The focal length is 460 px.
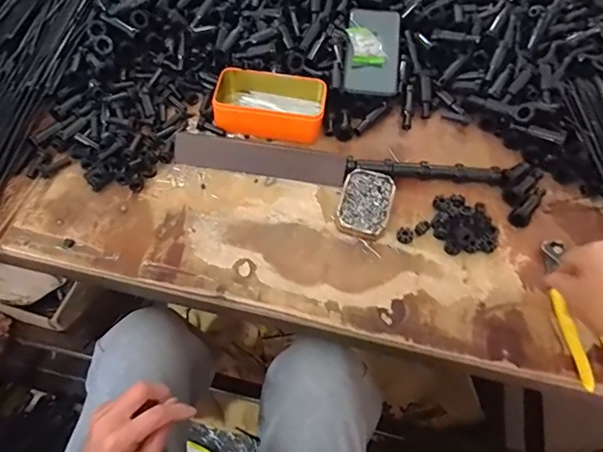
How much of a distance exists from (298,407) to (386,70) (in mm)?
458

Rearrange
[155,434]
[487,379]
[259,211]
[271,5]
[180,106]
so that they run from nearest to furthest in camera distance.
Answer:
1. [155,434]
2. [259,211]
3. [180,106]
4. [271,5]
5. [487,379]

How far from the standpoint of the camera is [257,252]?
0.529 metres

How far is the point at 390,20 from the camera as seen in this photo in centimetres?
68.4

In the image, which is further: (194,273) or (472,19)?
(472,19)

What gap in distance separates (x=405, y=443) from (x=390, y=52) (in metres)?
0.869

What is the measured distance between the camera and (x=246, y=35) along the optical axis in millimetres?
654

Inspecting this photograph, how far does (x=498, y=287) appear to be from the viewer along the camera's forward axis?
52.1 cm

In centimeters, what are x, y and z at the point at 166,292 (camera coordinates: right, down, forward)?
(-15.1, 7.4, 50.6)

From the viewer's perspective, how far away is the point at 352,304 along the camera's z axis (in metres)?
0.506

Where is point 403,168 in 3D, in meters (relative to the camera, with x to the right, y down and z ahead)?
(0.128, -0.072, 0.582)

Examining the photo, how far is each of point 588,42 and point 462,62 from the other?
0.207m

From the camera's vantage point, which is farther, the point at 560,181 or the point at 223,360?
the point at 223,360

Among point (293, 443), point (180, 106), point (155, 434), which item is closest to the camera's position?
point (155, 434)

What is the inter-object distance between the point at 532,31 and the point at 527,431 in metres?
0.807

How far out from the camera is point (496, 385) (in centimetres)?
111.4

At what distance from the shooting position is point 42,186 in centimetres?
55.5

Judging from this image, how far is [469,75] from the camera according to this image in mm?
655

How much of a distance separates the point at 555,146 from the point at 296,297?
1.260ft

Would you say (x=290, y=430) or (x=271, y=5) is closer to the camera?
(x=290, y=430)

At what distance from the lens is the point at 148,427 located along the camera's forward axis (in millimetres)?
429

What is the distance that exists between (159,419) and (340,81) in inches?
18.38

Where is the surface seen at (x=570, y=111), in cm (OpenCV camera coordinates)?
(35.1, -14.9, 61.2)
